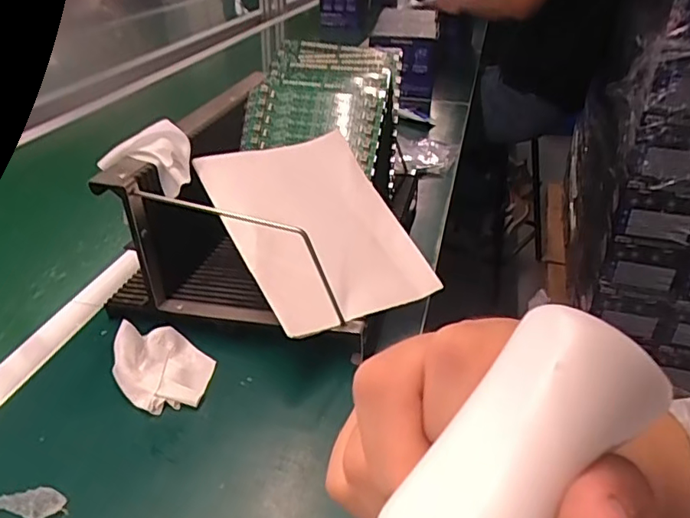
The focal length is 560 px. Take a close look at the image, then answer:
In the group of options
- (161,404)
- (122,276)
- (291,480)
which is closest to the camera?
(291,480)

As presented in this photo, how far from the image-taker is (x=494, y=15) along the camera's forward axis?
5.168 feet

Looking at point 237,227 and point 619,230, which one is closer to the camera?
point 237,227

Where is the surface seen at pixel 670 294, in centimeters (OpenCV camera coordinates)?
(72.0, 7.9, 123.5)

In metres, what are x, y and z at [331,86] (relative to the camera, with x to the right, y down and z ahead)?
(-0.018, -0.223, 0.724)

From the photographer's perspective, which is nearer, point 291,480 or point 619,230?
point 291,480

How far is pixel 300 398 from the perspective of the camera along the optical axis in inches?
20.30

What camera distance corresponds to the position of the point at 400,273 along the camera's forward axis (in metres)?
0.597

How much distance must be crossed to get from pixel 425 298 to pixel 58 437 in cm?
36.3

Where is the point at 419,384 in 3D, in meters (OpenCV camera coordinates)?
(0.018, 0.030, 0.134)

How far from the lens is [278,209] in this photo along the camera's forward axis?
60.9cm

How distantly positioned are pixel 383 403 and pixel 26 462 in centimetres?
42.1

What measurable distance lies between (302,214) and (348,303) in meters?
0.111

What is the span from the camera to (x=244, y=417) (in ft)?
1.614

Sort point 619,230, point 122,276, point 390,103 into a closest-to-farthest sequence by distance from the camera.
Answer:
point 122,276, point 390,103, point 619,230

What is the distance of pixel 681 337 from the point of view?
1267mm

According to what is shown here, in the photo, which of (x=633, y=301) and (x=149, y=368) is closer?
(x=149, y=368)

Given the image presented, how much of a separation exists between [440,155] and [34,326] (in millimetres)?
702

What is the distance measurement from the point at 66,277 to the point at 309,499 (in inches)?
17.03

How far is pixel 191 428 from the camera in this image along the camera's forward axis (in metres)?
0.478

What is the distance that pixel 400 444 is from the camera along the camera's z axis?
0.428ft

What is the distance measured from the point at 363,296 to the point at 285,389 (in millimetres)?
131

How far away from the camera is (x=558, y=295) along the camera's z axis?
1.806 m
